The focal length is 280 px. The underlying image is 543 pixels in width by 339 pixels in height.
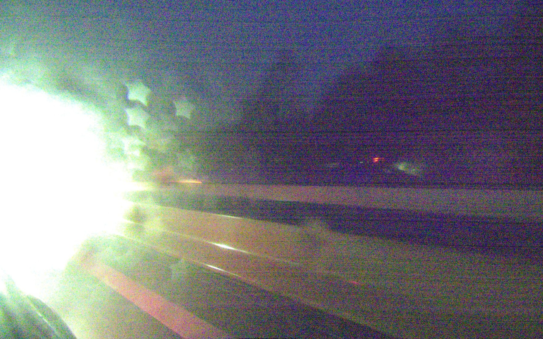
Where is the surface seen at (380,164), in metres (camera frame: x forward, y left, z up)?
(32.13, -12.85, 0.44)

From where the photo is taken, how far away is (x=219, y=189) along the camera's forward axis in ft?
24.0

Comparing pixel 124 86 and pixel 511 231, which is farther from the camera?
pixel 511 231

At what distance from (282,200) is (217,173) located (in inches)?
1920

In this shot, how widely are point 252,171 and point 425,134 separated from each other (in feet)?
74.5

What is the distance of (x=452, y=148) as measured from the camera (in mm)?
26113

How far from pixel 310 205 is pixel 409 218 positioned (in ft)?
5.78

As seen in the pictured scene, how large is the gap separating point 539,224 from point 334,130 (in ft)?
120

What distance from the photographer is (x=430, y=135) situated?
2850 cm

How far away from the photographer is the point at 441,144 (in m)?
27.5

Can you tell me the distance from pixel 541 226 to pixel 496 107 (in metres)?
29.5

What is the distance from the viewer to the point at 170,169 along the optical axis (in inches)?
2653

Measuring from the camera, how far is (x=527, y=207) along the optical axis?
3.40 meters

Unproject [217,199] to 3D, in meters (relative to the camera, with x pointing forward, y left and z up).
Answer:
(7.29, 1.30, -0.78)

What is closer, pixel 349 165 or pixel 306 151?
pixel 306 151

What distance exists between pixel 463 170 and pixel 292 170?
21.7 metres

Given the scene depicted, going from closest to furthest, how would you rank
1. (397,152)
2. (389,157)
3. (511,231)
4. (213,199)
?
(511,231) < (213,199) < (397,152) < (389,157)

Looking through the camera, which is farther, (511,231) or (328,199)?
(328,199)

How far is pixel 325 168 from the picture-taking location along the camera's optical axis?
33697mm

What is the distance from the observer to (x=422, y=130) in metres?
28.2

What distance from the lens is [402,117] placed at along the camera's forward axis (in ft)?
99.2

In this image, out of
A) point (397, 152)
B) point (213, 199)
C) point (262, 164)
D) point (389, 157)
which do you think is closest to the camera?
point (213, 199)

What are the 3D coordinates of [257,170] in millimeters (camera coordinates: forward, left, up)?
(41485, 1501, -309)
